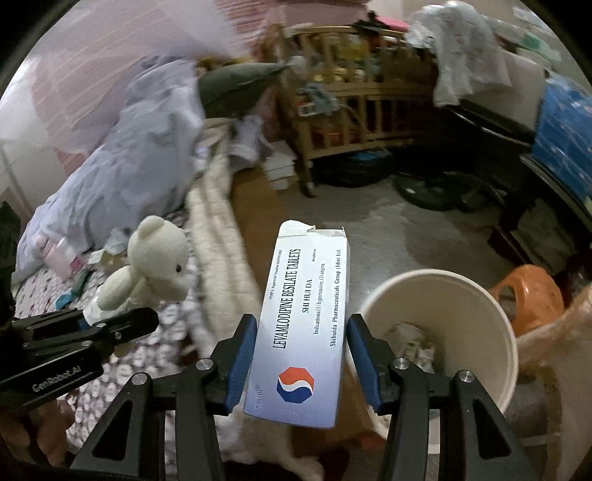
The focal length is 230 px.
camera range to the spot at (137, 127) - 269 mm.
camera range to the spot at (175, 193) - 338 mm.
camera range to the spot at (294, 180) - 1112 mm.
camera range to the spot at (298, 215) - 1015 mm.
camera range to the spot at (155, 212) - 348 mm.
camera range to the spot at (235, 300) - 205 mm.
